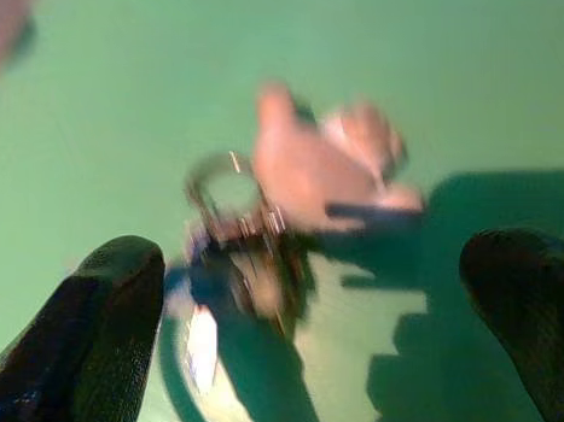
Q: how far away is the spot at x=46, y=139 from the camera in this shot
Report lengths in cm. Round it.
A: 15
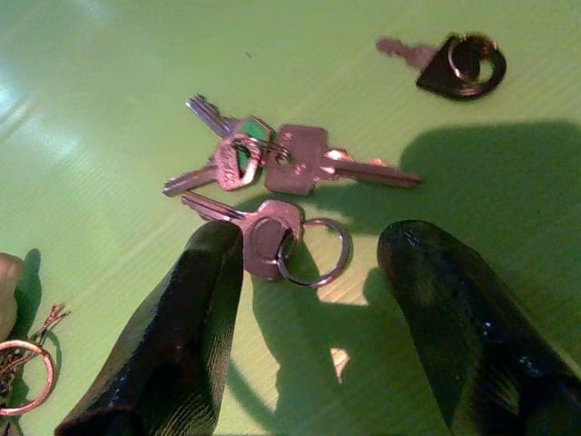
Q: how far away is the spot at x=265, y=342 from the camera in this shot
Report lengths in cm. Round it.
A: 12
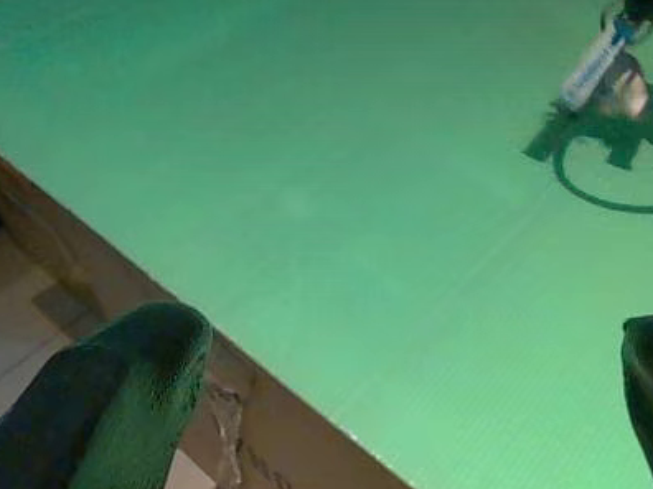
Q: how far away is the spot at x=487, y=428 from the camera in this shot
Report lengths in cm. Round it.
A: 28
